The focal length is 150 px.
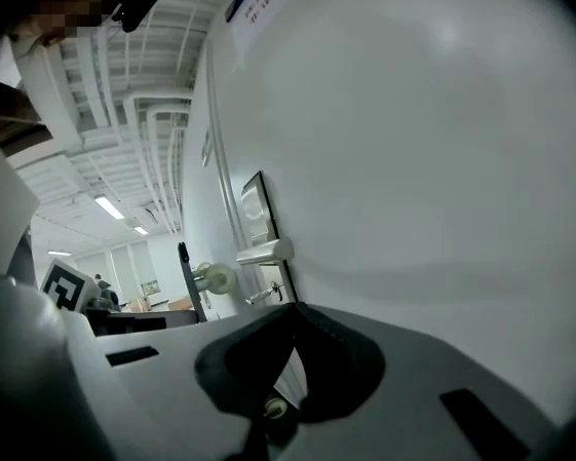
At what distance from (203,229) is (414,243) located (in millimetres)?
1051

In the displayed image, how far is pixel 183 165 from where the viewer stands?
1.50 meters

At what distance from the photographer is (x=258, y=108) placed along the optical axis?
211mm

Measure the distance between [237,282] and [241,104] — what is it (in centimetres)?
56.5

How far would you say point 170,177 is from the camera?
166.8cm

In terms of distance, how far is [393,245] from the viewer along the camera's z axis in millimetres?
114

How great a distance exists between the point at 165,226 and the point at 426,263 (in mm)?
5448

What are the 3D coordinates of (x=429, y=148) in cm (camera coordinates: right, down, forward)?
(9.9, -5.8, 7.7)

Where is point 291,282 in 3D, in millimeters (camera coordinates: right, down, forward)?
(4, 84, 243)

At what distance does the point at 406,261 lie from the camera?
10.8 cm

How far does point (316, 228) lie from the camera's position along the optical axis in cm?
17.9

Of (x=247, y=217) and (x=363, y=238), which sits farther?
(x=247, y=217)

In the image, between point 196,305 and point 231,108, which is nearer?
point 231,108

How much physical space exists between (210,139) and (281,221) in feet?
1.55

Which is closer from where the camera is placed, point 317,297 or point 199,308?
point 317,297

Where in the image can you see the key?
(263, 293)

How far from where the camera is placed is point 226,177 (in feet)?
1.29

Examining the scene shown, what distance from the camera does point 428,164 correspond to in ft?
0.26
